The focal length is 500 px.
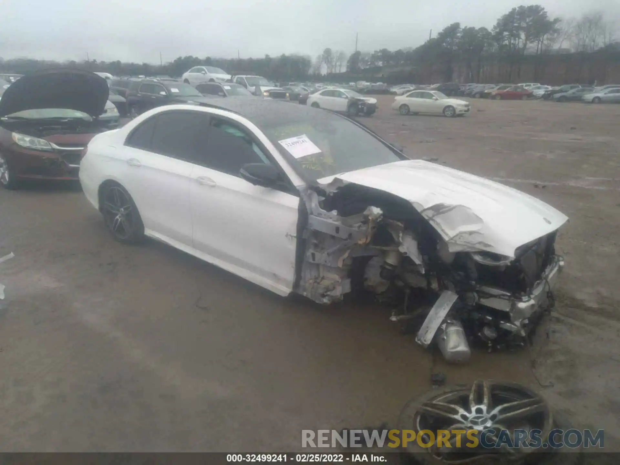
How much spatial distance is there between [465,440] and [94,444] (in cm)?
199

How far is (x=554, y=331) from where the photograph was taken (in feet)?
12.9

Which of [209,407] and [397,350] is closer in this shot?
[209,407]

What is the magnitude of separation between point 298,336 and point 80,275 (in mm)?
2411

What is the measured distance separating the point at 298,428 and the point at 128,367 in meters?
1.30

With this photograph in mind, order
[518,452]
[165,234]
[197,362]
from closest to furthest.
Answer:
[518,452] < [197,362] < [165,234]

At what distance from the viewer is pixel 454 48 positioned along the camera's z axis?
72.5 metres

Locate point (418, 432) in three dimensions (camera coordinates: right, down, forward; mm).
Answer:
(594, 1092, 2736)

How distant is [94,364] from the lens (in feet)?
11.3

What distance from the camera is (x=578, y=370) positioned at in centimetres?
345

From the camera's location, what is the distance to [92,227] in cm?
629

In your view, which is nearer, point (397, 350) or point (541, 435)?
point (541, 435)

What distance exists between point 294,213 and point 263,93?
22.9 metres

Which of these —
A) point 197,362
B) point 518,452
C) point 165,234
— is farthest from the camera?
point 165,234

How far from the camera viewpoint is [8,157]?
300 inches

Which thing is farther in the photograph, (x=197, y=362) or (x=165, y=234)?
(x=165, y=234)

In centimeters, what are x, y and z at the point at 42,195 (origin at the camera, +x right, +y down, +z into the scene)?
(-419, -58, 784)

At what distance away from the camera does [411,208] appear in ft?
12.3

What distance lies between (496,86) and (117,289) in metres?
53.5

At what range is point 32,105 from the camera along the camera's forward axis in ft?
25.2

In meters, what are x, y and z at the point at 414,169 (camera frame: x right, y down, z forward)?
(0.93, -0.56, 4.45)

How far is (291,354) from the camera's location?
3.62m

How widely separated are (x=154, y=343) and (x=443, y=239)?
223cm
